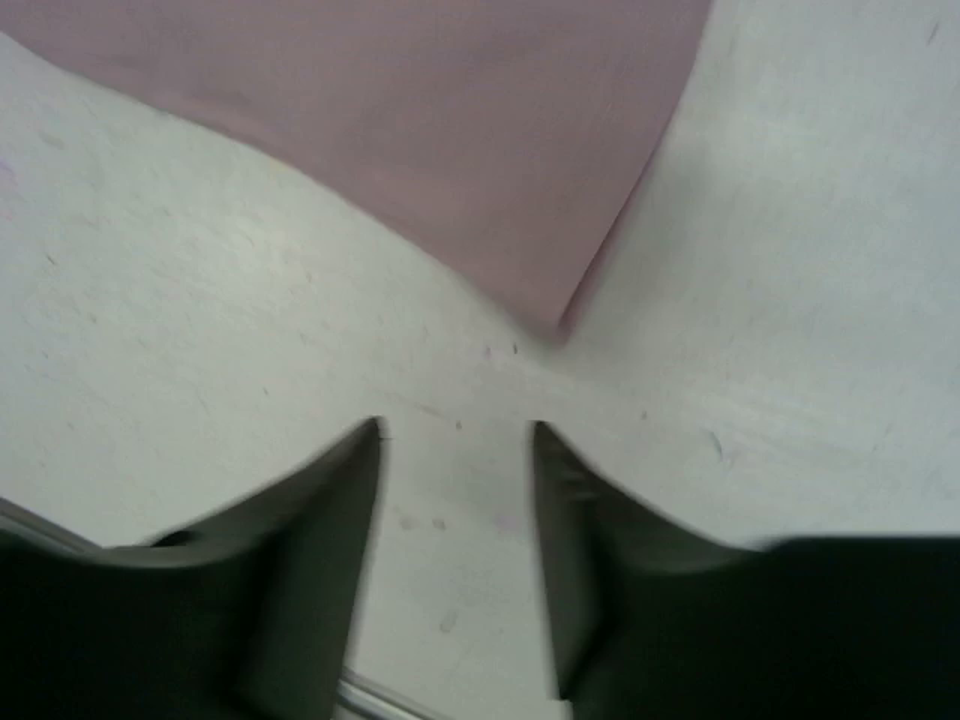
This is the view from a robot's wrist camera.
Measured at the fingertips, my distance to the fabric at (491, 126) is 11.3 cm.
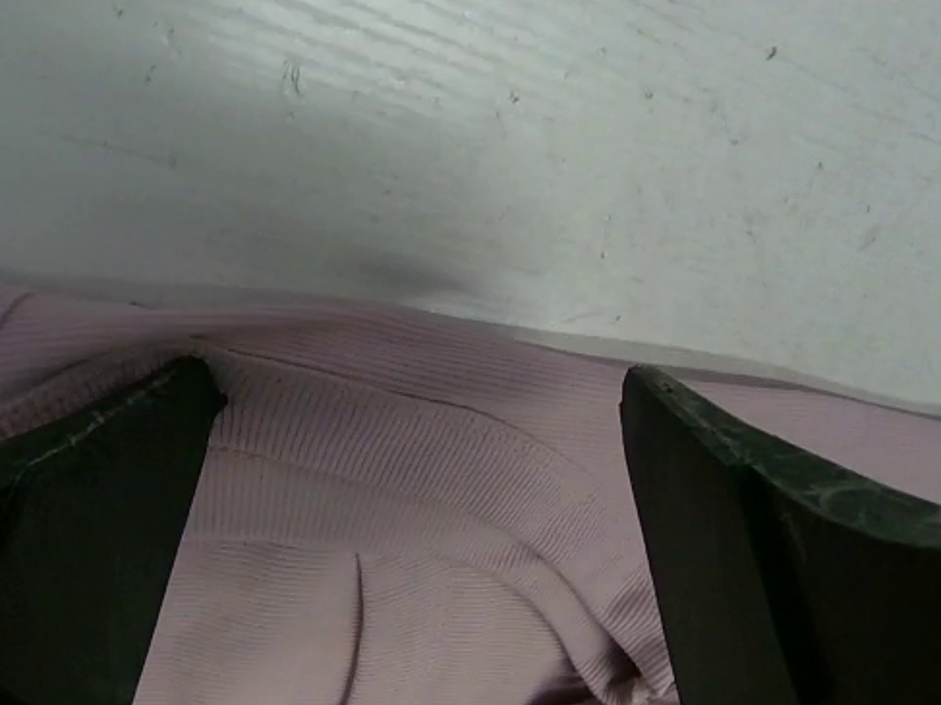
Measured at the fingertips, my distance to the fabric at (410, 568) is 6.7 cm.
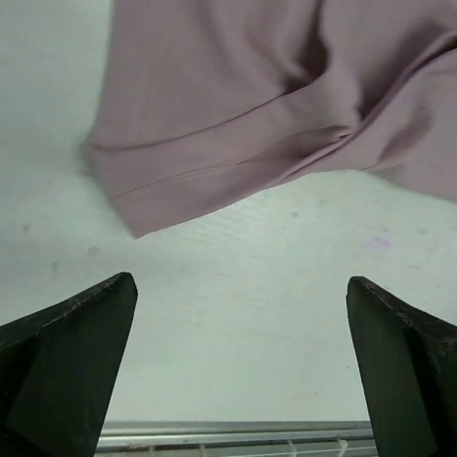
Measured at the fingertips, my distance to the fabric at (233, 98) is 10.6 cm.
